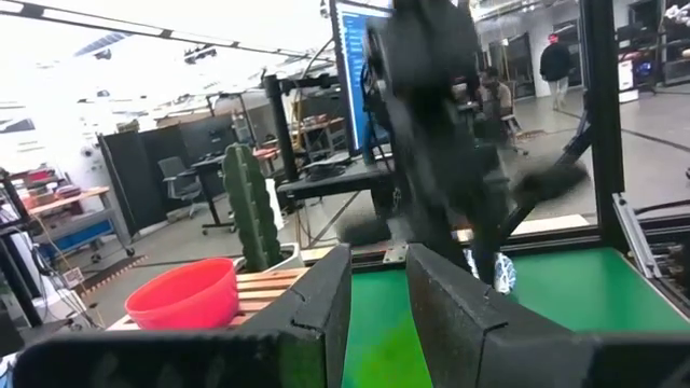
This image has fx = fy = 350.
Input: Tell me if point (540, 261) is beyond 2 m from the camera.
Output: no
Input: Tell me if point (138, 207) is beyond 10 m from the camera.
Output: no
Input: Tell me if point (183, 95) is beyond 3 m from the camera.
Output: yes
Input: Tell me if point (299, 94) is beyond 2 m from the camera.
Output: no
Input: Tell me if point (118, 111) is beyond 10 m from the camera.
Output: no
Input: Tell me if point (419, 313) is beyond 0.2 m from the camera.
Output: no
